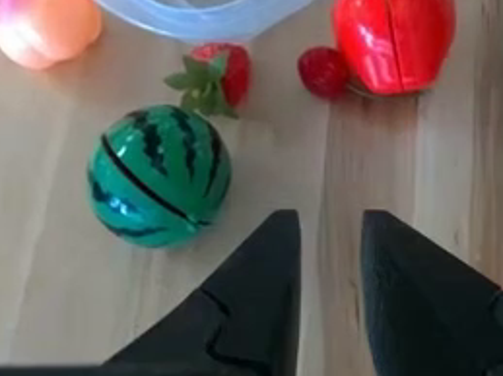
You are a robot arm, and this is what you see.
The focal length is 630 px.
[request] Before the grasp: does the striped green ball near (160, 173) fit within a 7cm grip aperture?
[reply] Yes
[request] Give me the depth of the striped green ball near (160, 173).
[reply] 25.1cm
